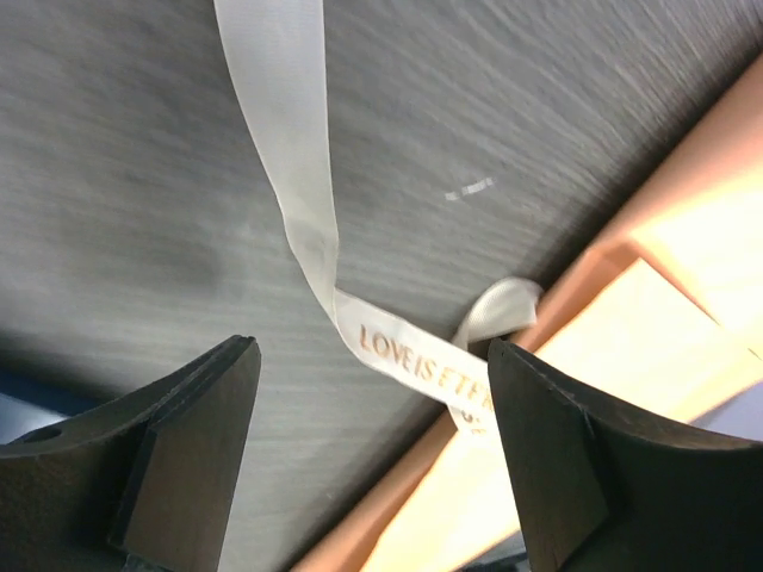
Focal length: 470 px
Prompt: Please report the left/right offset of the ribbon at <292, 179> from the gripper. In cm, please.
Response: 2.5 cm to the left

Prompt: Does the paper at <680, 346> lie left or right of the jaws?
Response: right

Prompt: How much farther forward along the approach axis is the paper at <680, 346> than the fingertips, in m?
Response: 0.053 m

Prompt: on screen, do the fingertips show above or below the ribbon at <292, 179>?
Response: below

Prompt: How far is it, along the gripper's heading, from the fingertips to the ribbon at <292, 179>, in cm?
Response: 3.9 cm

